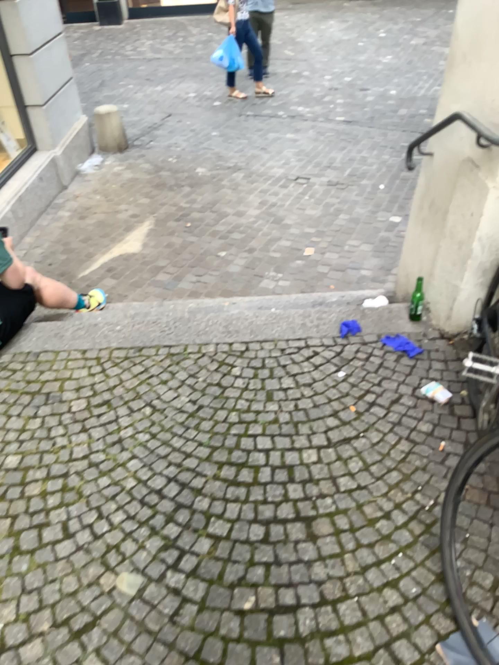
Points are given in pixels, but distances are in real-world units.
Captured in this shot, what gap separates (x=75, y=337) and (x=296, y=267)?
1.80 metres

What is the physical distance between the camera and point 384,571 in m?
1.54

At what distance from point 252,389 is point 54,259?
2389 millimetres

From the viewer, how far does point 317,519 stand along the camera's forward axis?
1.69m

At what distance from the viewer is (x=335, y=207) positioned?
4.66 metres

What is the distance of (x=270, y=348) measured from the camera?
2453 millimetres

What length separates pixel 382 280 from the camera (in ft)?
12.1

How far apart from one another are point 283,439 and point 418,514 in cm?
53

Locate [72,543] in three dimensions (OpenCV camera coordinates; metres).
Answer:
(-0.53, 0.66, 1.66)

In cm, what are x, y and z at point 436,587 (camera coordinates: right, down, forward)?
(52, 72, 150)

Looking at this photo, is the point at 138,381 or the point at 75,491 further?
the point at 138,381

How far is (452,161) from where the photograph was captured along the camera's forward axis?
231 centimetres

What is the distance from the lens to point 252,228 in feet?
14.4

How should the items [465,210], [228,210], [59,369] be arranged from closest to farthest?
[465,210]
[59,369]
[228,210]

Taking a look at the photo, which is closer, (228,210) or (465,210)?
(465,210)

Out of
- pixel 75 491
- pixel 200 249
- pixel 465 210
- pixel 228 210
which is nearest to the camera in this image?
pixel 75 491

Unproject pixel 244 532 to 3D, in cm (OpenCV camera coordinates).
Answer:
(-1, 63, 166)

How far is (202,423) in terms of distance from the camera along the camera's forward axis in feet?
6.81

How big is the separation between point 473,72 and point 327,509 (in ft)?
5.86

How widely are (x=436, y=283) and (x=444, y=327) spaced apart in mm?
206

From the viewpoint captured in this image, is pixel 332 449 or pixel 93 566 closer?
pixel 93 566

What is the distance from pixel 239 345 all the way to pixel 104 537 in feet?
3.47

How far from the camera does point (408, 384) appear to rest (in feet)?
7.20
